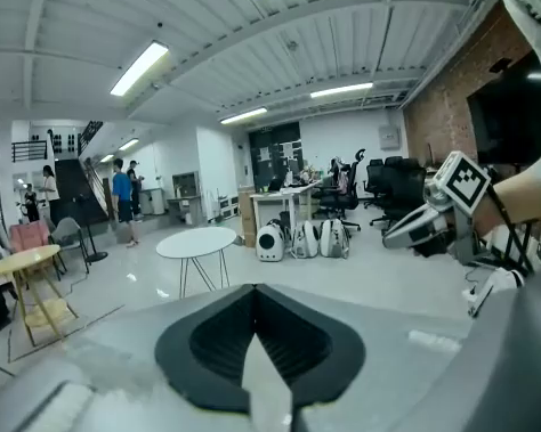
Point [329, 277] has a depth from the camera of 1.60 metres.
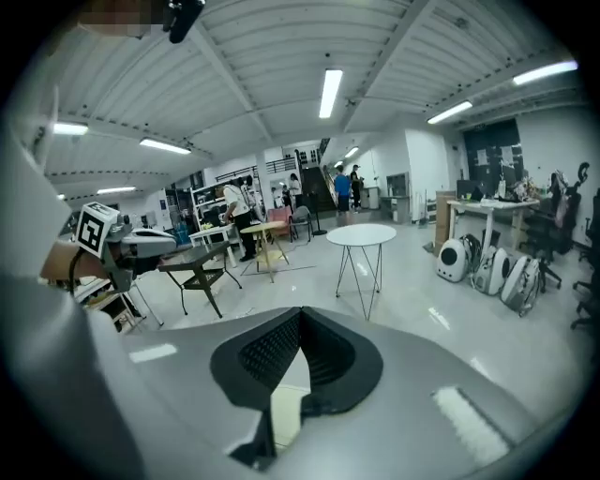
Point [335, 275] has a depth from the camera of 1.68 metres.
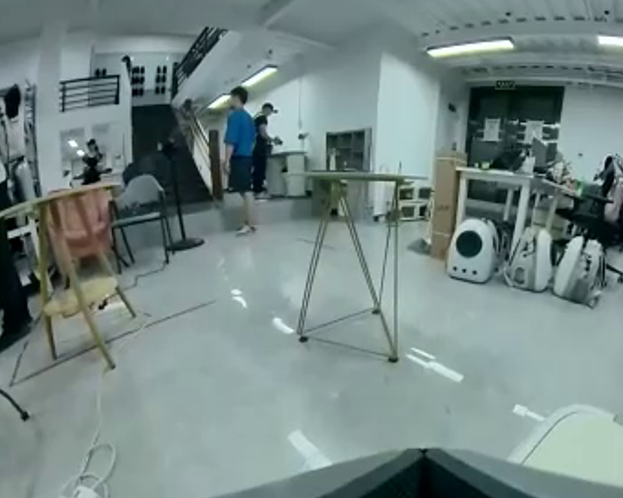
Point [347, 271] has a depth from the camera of 1.95 metres.
